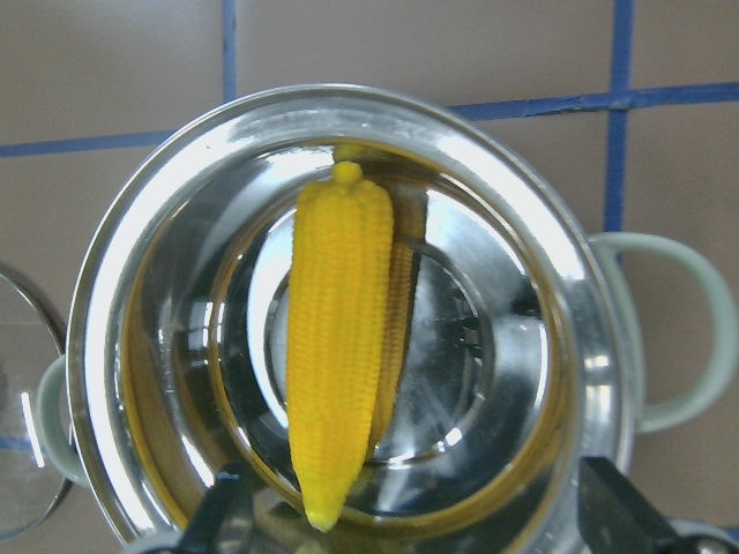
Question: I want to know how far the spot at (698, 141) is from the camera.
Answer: The camera is 11.1 inches from the spot at (698, 141).

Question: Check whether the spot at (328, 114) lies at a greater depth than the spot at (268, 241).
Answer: nope

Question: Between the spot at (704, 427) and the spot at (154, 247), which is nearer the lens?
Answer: The spot at (154, 247), it seems.

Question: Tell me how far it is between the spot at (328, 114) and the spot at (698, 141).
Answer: Straight line: 8.0 inches.

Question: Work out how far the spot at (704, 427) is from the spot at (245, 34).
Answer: About 14.4 inches apart.

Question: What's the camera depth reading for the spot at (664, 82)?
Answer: 11.3 inches or so.

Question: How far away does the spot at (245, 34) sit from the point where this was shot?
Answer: Approximately 14.0 inches.

